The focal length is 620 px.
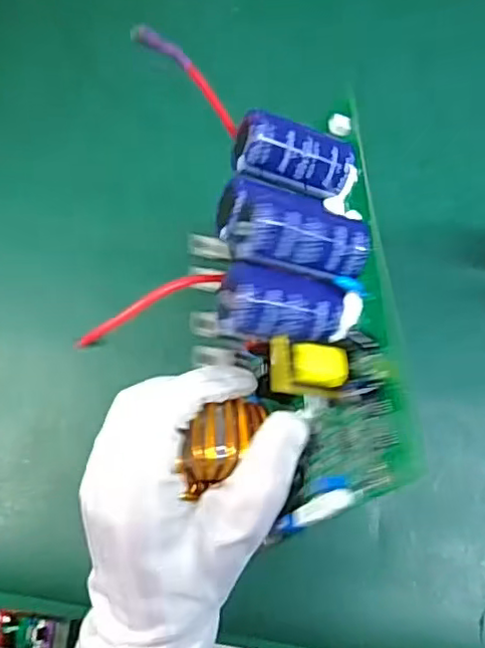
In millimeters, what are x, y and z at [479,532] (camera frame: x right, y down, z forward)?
(138, 120, 350)

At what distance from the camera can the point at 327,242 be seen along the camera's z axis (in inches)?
9.85

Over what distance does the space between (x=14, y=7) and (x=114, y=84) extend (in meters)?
0.120

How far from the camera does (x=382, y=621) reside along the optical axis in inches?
13.54

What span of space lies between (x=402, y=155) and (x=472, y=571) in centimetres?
27.7

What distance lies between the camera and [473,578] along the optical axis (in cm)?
34.3

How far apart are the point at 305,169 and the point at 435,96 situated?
22.4cm

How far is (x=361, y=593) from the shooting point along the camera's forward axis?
13.77 inches

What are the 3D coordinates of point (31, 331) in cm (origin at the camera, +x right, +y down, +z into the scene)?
(-13.6, 0.4, 41.9)

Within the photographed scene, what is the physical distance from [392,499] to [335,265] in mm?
174

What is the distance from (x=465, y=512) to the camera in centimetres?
35.4

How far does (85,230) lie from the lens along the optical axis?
17.04 inches

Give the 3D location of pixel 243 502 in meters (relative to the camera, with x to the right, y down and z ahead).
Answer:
(0.002, 0.074, 0.261)

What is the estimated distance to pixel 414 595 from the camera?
13.64 inches

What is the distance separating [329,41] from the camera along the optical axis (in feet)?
1.498

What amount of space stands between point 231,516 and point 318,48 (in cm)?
35.1

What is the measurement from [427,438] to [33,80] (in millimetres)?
383

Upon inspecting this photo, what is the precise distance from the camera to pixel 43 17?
0.492 metres
